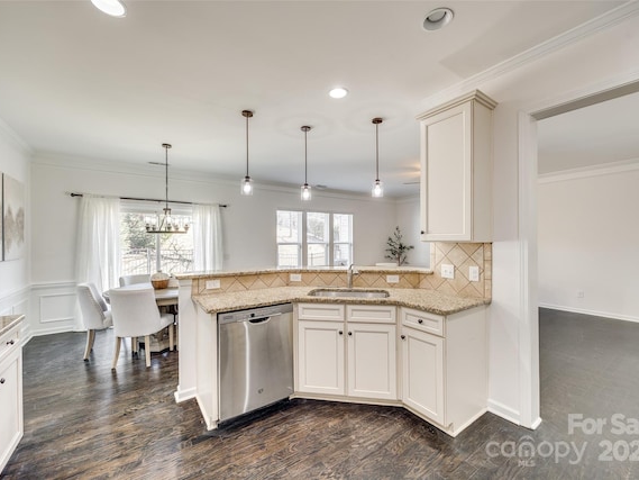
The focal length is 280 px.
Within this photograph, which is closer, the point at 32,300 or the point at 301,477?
the point at 301,477

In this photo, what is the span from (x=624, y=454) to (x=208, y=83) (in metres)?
3.99

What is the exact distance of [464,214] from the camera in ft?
6.94

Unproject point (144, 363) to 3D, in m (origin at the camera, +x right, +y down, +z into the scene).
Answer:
(-2.03, 1.44, 3.34)

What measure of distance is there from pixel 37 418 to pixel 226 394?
1.56 m

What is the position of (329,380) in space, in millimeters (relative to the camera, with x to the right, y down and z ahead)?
(90, 1198, 2417)

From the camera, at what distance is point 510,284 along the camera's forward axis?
213 centimetres

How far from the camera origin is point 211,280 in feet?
8.69

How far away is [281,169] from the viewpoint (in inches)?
204

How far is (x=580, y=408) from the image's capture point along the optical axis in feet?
7.39

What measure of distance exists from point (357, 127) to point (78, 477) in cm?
367

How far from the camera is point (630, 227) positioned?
14.8 ft

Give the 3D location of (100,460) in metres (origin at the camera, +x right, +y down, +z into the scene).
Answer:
(-1.42, 1.43, 1.86)

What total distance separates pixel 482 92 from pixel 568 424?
2.57 meters

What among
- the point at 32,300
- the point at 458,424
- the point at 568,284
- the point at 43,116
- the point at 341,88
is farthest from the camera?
the point at 568,284

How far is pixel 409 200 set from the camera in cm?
833

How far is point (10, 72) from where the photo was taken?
223cm

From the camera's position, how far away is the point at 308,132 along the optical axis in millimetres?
3425

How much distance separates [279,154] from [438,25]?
291cm

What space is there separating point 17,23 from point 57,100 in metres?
1.13

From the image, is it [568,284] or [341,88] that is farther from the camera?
[568,284]

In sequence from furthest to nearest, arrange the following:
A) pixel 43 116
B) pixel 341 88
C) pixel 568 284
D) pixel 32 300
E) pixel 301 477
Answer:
pixel 568 284 → pixel 32 300 → pixel 43 116 → pixel 341 88 → pixel 301 477

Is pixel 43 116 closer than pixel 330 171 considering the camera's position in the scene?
Yes
